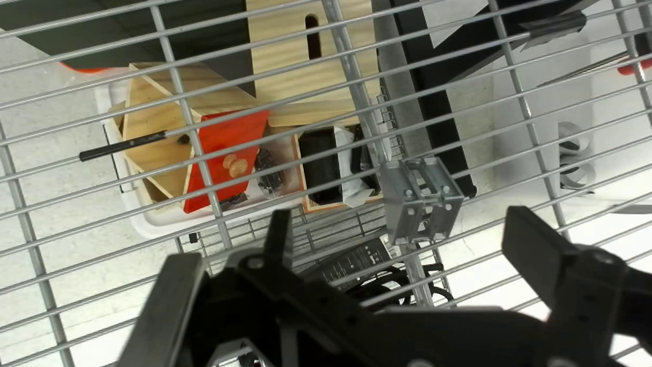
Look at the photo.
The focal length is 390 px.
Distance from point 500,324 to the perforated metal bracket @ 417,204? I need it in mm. 169 mm.
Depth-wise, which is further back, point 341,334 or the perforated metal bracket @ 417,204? The perforated metal bracket @ 417,204.
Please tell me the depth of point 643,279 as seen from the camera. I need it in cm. 11.3 cm.
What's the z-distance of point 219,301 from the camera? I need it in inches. 4.4 in.
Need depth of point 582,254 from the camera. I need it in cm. 11.8 cm.
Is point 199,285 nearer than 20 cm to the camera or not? Yes.
